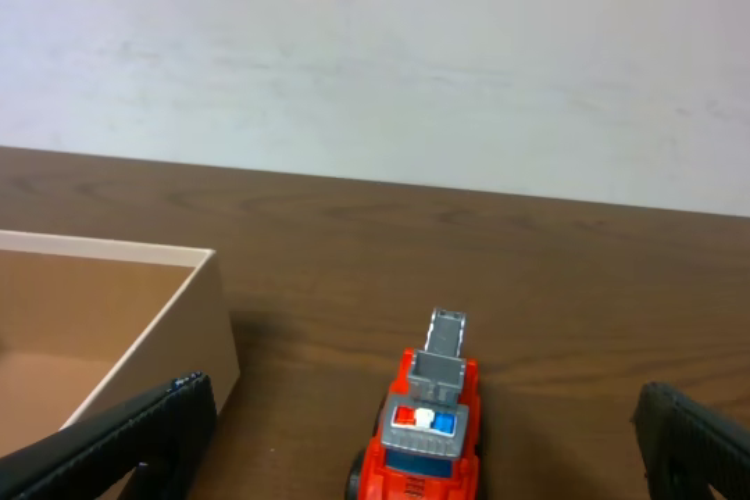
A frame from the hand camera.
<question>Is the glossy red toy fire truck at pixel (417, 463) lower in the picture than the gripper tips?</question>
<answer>yes</answer>
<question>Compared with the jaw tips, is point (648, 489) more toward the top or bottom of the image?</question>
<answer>bottom</answer>
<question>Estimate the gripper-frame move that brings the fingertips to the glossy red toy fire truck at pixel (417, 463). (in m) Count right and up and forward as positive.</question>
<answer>[-0.002, -0.108, +0.078]</answer>
